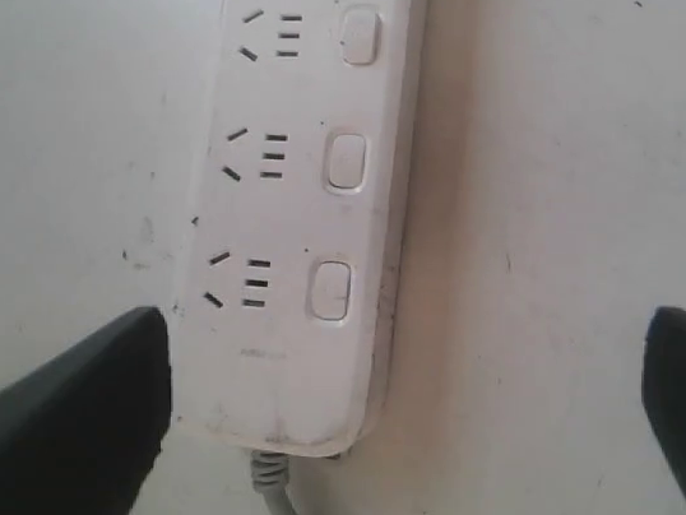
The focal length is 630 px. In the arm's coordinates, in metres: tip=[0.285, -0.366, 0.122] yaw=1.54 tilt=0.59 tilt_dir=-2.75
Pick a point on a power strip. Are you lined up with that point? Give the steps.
Power strip: at (282, 330)
Going straight down, the gripper lands at: (480, 326)
Error right in the picture ≈ -0.058 m
Error up in the picture ≈ -0.001 m
Picture right, in the arm's axes = (cos(yaw), sin(yaw)) = (cos(1.54), sin(1.54)) = (0.031, 1.000)
Picture up, in the arm's axes = (-sin(yaw), cos(yaw)) = (-1.000, 0.031)
Move = error right * picture right + error up * picture up = -0.058 * (0.031, 1.000) + (-0.001) * (-1.000, 0.031) = (-0.001, -0.058) m
Goal = tip + move = (0.285, -0.366) + (-0.001, -0.058) = (0.284, -0.424) m
Distance to move = sqrt((-0.001)^2 + (-0.058)^2) = 0.058 m
Lined up (within 0.02 m)? 0.058 >= 0.02, so no
